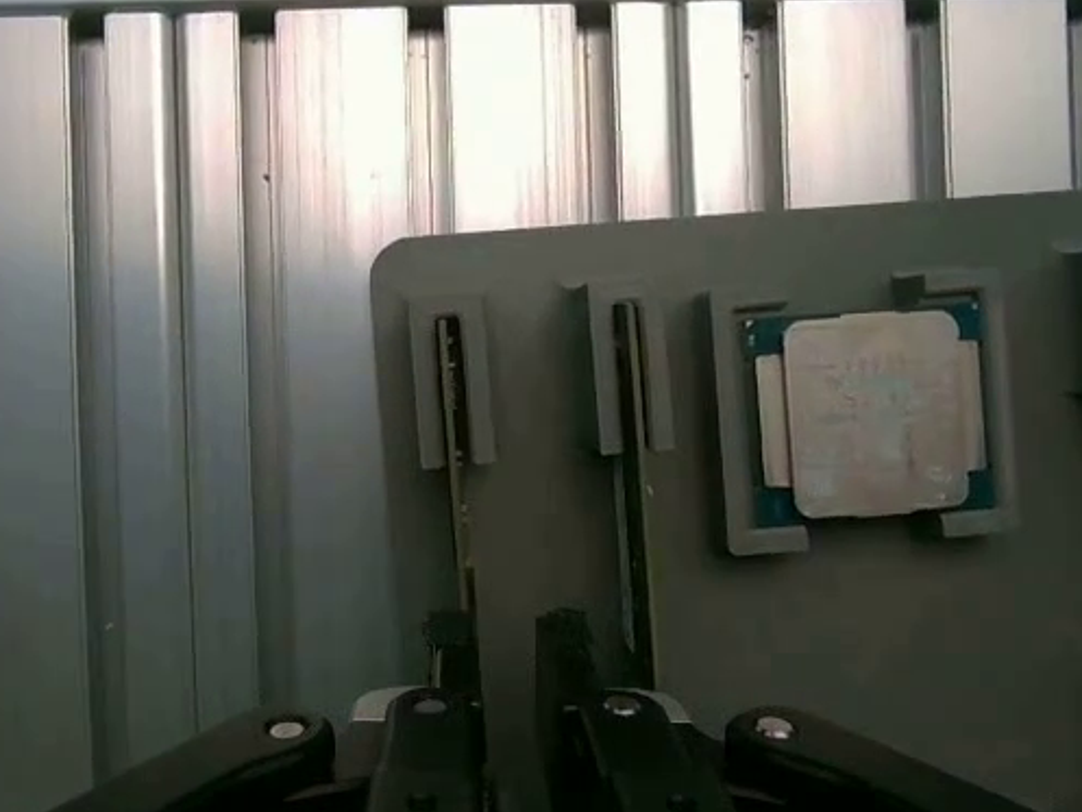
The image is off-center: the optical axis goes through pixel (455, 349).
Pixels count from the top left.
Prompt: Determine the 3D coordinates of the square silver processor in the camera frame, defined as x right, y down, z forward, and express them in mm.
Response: [89, 13, 182]

